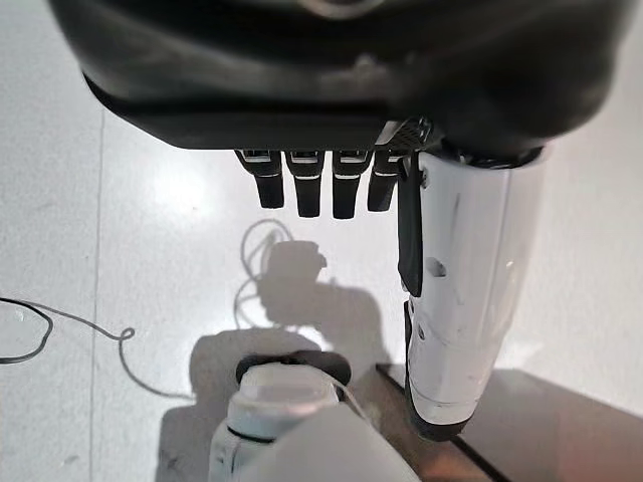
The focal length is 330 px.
I'd like the distance from the camera to the spot at (67, 366). roughly 48.0 centimeters
How far away from the viewer does the spot at (193, 169) sit? roughly 58.2 centimeters
What is the distance between the camera and the spot at (70, 274)? roughly 51.2 centimeters
I want to know how far the spot at (170, 286) is from the camera. roughly 52.3 centimeters
What distance is the spot at (176, 250) from the camera at? roughly 54.0 centimeters
how far away is the spot at (176, 250) from the spot at (216, 312) roughly 12.4 centimeters
What's the range from the camera to the spot at (539, 341)? roughly 57.5 centimeters
What is the distance between the camera and the spot at (216, 312)? roughly 52.1 centimeters
